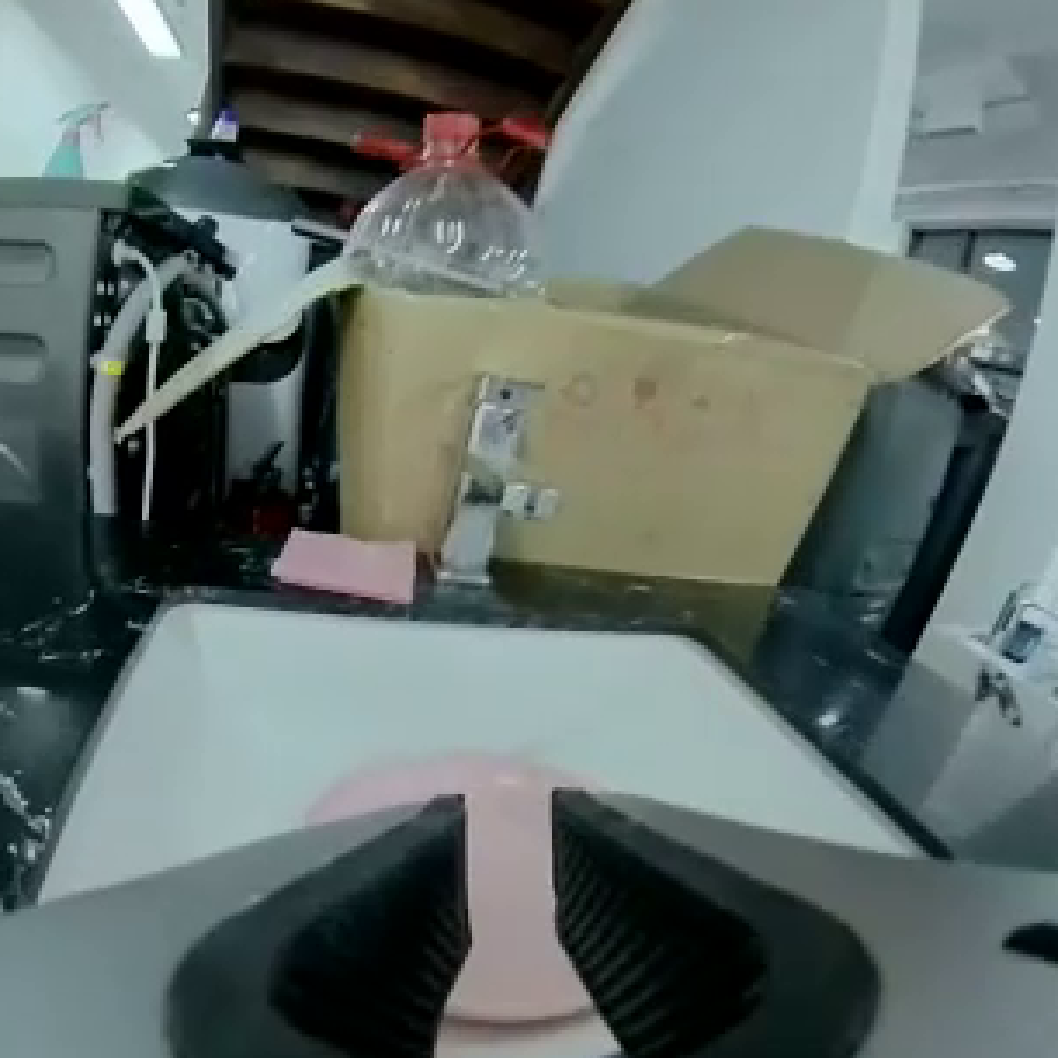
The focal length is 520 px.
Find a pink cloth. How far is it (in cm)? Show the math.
Pixel: (352, 560)
Opposite edges: (280, 558), (414, 575)
Apparent size = √((414 - 280)² + (575 - 558)²) = 135 px
Real size ≈ 10.8 cm
Distance = focal length × real size / apparent size = 520 × 10.8 / 135 = 41.6 cm
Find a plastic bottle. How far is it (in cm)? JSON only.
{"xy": [442, 220], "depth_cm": 51.4}
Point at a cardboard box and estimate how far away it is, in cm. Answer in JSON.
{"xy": [594, 449], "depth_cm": 48.3}
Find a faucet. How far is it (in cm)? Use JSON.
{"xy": [494, 473], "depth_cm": 34.7}
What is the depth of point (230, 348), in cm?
38.7
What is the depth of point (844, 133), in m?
0.707
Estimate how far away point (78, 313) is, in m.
0.426
